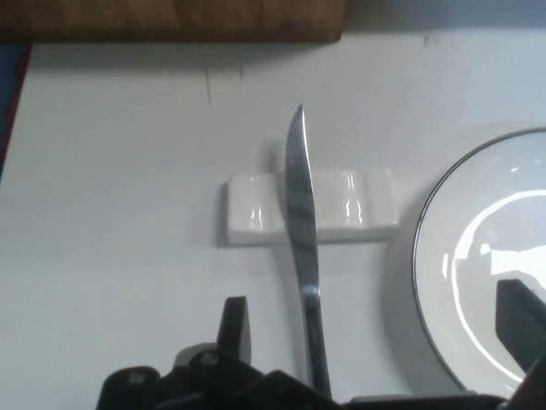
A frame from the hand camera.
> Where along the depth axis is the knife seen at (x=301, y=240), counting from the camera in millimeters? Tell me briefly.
The camera is separated from the knife seen at (x=301, y=240) by 331 mm.
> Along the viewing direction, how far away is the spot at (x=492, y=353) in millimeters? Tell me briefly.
Looking through the camera, the spot at (x=492, y=353) is about 320 mm away.
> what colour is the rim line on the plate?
dark grey
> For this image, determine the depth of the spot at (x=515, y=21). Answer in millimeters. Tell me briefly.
The z-distance from the camera to the spot at (x=515, y=21) is 401 mm.
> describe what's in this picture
A metal knife lies across a small white ceramic rest on a white surface, with a white plate to the right, a wooden object at the top and dark gripper parts along the bottom.
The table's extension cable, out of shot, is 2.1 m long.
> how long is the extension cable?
2.1 m
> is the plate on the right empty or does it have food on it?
no food on it
